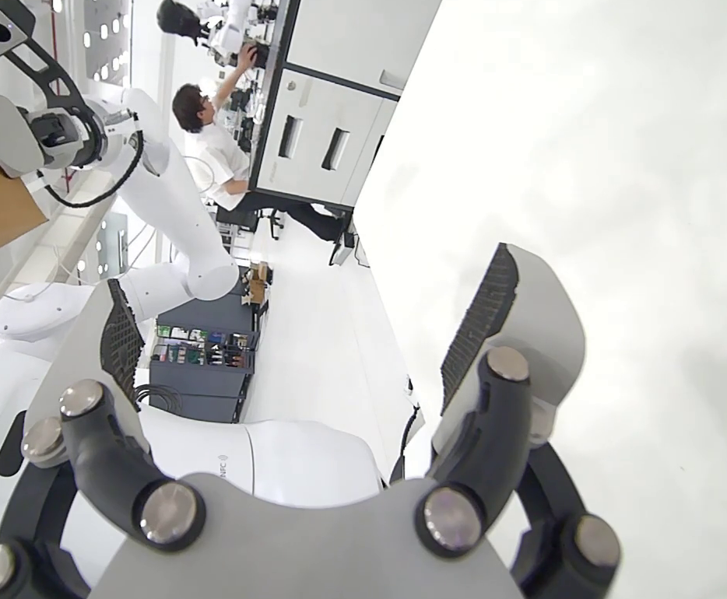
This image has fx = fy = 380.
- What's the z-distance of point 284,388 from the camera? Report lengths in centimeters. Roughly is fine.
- 407cm
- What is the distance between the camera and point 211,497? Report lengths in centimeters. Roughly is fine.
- 6cm
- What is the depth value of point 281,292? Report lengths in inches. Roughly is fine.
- 190in
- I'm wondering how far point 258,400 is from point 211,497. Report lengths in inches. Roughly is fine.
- 216in
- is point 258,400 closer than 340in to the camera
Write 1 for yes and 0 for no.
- 1
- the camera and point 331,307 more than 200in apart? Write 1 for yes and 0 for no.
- 0
